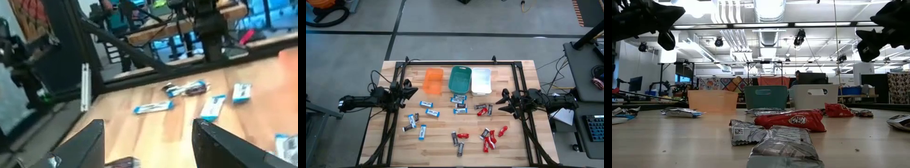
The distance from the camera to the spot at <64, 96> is 85.8 centimetres.
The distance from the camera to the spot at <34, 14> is 335.9 centimetres.
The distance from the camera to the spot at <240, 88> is 56.6 centimetres.
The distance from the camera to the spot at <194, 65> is 76.7 centimetres.
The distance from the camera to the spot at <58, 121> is 71.7 centimetres.
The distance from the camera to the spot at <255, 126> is 43.9 centimetres.
